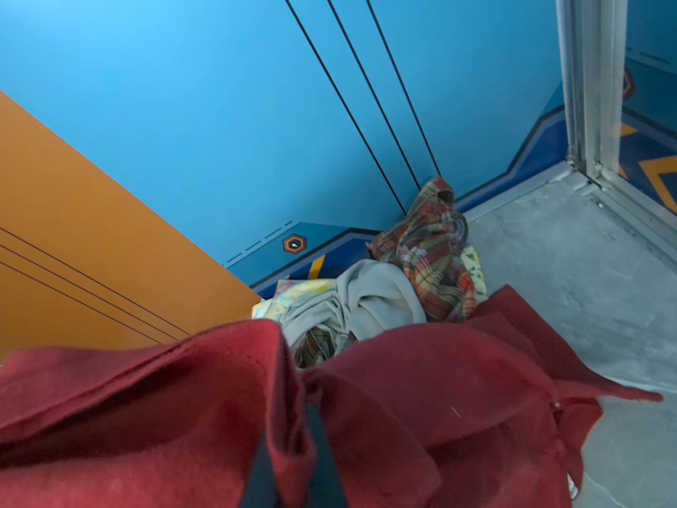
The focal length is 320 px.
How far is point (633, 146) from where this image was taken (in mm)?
472

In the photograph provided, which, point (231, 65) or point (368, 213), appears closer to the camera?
point (231, 65)

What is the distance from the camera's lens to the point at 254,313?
0.632 m

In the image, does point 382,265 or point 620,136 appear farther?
point 620,136

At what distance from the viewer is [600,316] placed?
0.408 metres

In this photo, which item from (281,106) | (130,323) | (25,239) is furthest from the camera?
(130,323)

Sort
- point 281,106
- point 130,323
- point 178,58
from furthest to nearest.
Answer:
point 130,323, point 281,106, point 178,58

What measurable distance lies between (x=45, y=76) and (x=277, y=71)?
0.881 ft

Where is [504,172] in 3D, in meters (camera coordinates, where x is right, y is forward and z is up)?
(0.260, 0.550, 0.124)

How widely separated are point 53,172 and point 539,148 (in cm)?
71.4

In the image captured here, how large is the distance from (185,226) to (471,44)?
0.463m

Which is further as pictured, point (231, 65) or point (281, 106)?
point (281, 106)

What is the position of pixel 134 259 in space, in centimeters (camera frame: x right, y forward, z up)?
(-35.9, 51.9, -0.9)

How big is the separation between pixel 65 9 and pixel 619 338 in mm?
666

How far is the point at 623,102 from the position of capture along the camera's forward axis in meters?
0.444

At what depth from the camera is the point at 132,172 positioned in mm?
413

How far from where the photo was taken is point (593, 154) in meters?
0.518

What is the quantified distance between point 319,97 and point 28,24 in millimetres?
325

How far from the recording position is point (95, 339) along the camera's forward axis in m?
0.644

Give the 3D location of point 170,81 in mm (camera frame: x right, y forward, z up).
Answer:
(-201, 350, 194)

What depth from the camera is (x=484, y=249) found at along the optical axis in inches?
20.32

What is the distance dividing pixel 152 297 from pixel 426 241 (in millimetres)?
512

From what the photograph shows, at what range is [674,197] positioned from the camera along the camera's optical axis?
459 mm
